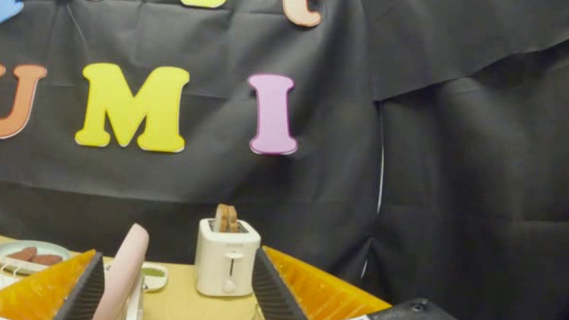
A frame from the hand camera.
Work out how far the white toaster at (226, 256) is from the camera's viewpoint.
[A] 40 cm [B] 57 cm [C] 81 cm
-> B
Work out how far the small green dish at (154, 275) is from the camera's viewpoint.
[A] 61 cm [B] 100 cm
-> A
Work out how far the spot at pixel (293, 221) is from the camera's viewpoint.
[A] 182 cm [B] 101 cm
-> B
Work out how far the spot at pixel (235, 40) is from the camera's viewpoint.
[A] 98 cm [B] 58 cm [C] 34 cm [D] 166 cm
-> A
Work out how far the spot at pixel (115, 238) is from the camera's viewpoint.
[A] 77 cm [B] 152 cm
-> A
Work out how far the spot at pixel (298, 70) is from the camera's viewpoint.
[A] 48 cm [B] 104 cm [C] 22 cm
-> B
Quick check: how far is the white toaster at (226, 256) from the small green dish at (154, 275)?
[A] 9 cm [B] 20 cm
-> B
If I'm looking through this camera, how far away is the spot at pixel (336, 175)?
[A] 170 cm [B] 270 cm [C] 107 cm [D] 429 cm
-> C
